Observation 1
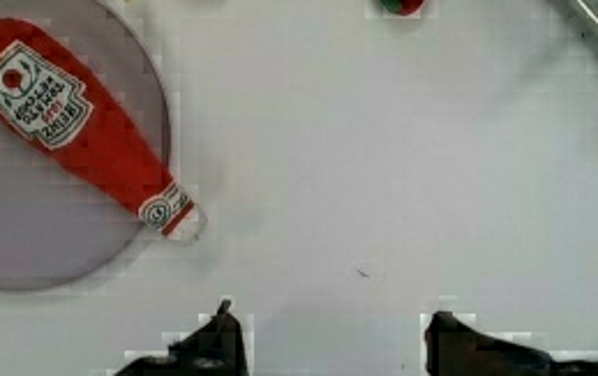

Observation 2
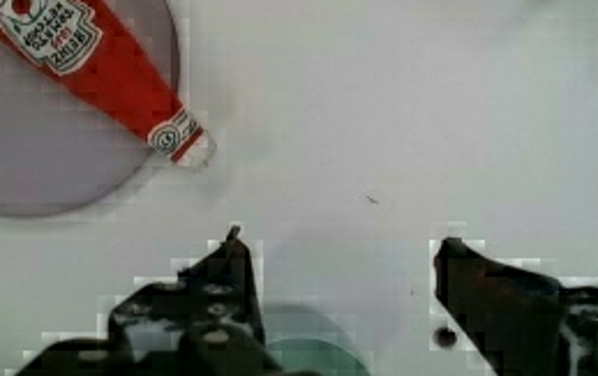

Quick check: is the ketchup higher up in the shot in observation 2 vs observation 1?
yes
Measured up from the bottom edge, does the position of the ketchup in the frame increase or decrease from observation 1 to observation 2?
increase
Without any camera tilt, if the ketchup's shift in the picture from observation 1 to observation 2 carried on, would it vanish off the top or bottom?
top
